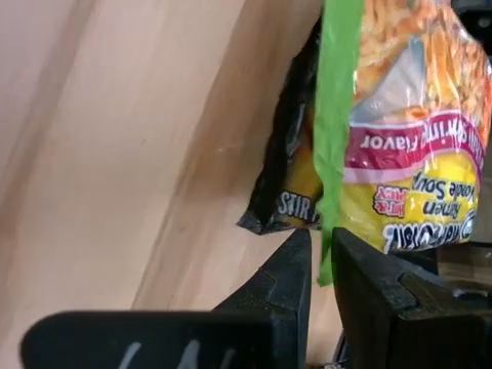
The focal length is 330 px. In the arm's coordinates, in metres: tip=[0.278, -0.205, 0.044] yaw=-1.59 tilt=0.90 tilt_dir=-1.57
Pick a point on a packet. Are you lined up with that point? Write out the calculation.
Packet: pixel (406, 85)
Going straight down, the gripper lands at: (264, 225)
Offset right in the image ≈ 0.047 m
Offset up in the image ≈ 0.049 m
Image right, in the arm's axes = (cos(yaw), sin(yaw)) = (cos(-1.59), sin(-1.59)) = (-0.019, -1.000)
Image up, in the arm's axes = (-sin(yaw), cos(yaw)) = (1.000, -0.019)
Move = offset right × image right + offset up × image up = 0.047 × (-0.019, -1.000) + 0.049 × (1.000, -0.019) = (0.048, -0.048) m
Goal = tip + move = (0.278, -0.205) + (0.048, -0.048) = (0.326, -0.253) m
Distance to move = √(0.048² + (-0.048)²) = 0.068 m
Lined up (within 0.02 m)? 0.068 ≥ 0.02, so no
